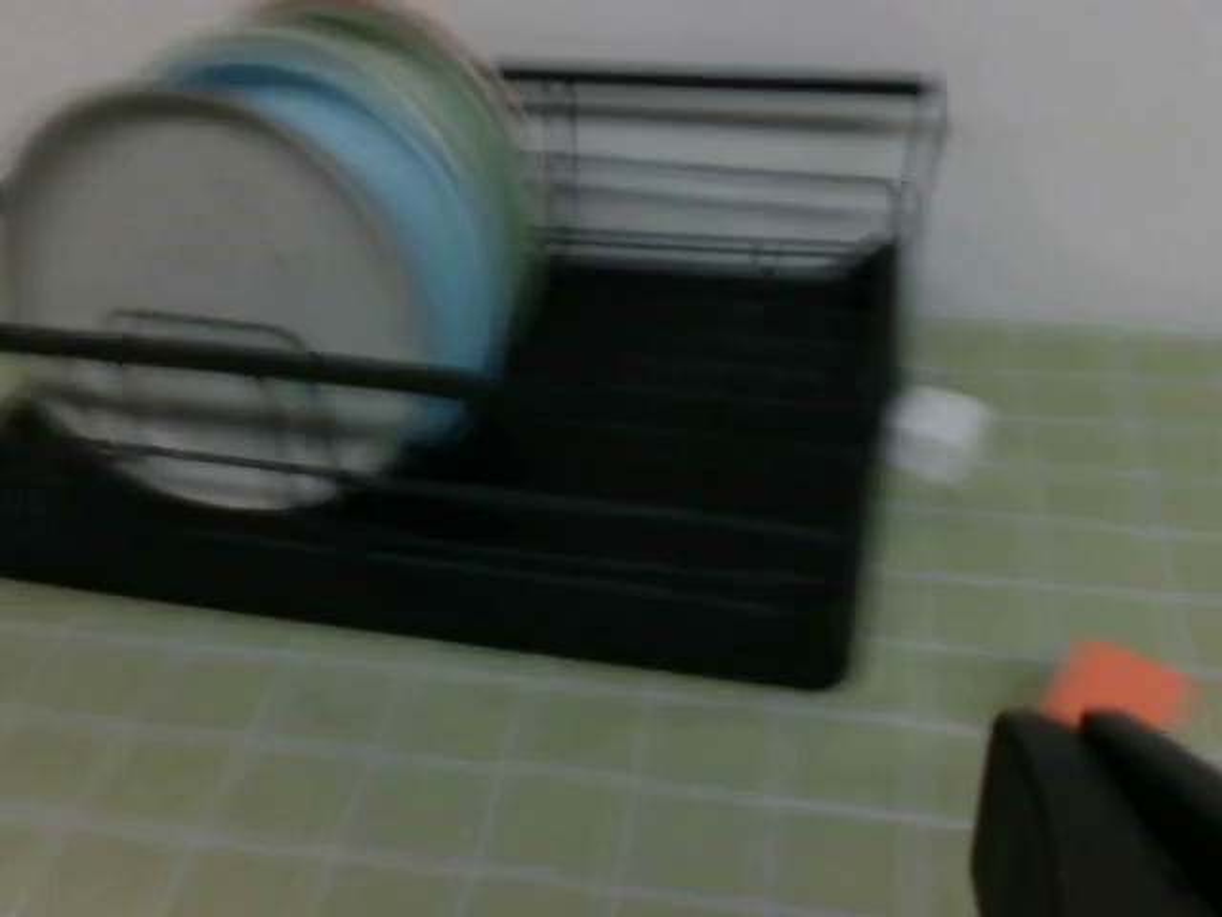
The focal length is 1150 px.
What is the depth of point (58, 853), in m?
0.379
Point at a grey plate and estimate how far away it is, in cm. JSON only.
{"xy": [189, 270], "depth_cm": 48.6}
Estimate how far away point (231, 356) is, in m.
0.412
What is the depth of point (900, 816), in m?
0.390
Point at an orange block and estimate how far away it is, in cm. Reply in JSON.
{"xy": [1117, 679], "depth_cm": 40.3}
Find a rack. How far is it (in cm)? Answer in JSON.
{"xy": [707, 516], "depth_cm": 48.9}
